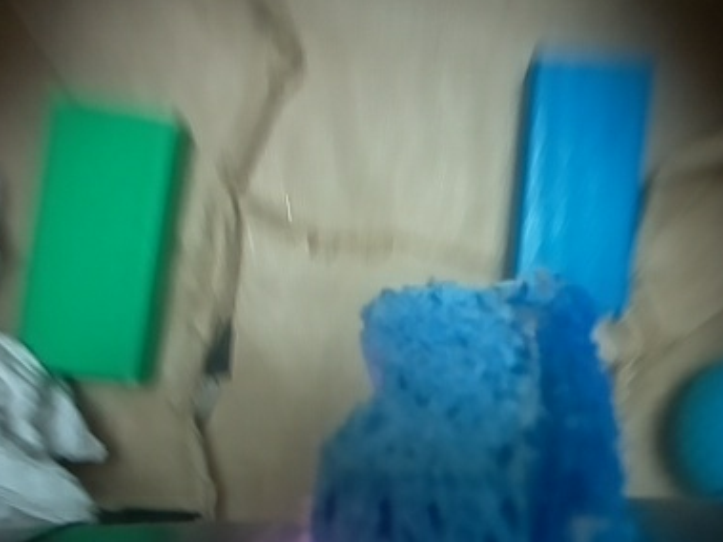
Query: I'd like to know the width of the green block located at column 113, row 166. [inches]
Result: 1.2
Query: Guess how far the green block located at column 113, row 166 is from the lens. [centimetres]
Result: 13.7
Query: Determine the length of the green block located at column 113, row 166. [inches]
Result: 2.3
